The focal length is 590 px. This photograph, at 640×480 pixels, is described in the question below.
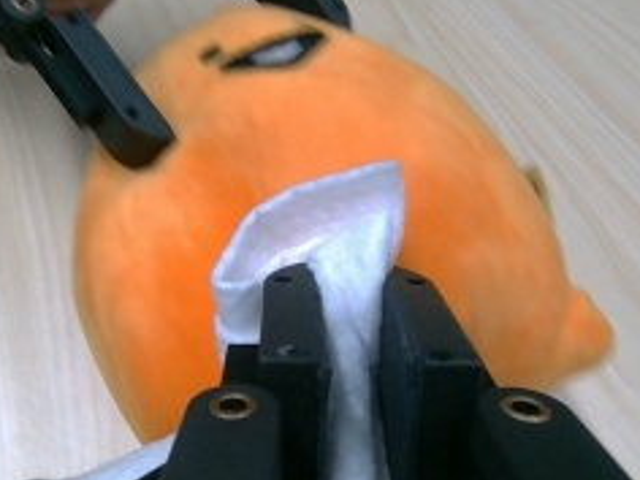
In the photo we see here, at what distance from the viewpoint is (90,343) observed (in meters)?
0.137

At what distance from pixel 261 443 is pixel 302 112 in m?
0.075

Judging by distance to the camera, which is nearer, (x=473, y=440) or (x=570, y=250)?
(x=473, y=440)

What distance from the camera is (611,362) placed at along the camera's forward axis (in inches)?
8.20

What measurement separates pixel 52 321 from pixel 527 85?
0.242 m

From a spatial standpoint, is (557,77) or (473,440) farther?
(557,77)

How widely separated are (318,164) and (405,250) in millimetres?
23

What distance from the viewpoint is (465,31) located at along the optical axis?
12.73 inches

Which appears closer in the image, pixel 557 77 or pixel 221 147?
pixel 221 147

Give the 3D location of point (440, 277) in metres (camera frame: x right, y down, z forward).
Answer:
(0.022, 0.007, 0.112)

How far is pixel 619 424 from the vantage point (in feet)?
0.637

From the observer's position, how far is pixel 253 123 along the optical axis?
133 mm

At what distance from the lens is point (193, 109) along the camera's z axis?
0.141m

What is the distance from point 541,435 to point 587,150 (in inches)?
9.46

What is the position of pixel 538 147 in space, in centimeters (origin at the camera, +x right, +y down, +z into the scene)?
(9.7, -4.1, 27.2)

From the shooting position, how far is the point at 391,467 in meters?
0.079

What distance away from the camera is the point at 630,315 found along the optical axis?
0.221 meters
